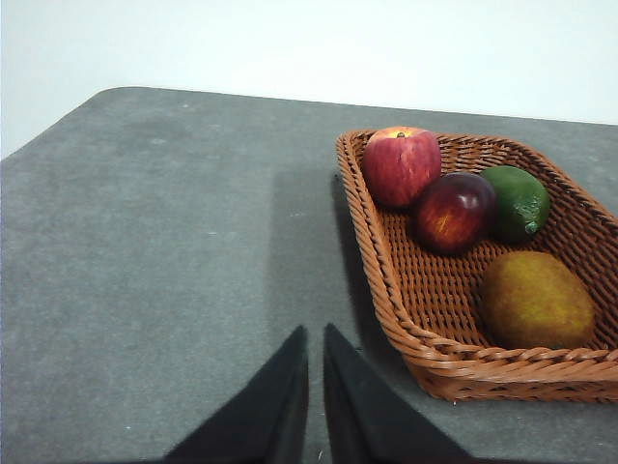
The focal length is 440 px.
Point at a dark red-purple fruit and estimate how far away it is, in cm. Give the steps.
Location: (454, 213)
Opposite edges: (423, 244), (486, 181)
Apparent span = sqrt((486 - 423)^2 + (244 - 181)^2) = 89 px
Real span: about 6.7 cm
Depth = focal length * real span / apparent span = 440 * 6.7 / 89 = 33.1 cm
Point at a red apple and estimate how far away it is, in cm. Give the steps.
Location: (401, 164)
Opposite edges: (401, 127), (401, 207)
Apparent span = 207 - 127 = 80 px
Real span: about 7.1 cm
Depth = focal length * real span / apparent span = 440 * 7.1 / 80 = 39.0 cm
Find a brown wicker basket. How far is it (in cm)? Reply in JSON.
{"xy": [393, 289], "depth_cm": 22.6}
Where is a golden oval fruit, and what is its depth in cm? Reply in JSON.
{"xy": [536, 299], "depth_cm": 24.8}
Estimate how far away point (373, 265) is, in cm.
24.5
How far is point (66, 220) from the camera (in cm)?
36.0
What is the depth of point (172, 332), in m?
0.269
